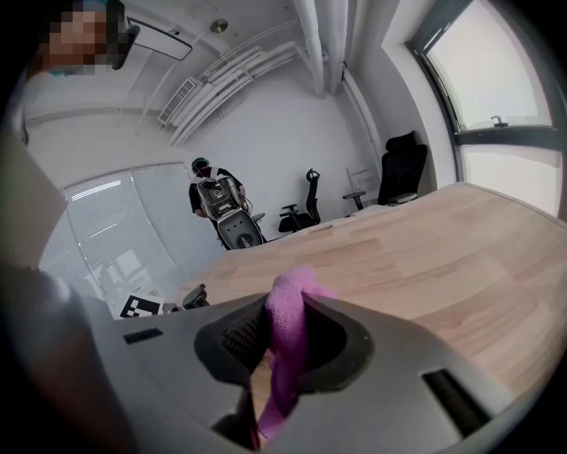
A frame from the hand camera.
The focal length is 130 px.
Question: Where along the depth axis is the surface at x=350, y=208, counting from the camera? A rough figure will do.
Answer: 2.0 m

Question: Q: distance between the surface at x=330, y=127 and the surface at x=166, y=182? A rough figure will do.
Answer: 2.8 m

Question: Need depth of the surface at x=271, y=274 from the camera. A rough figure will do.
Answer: 0.4 m

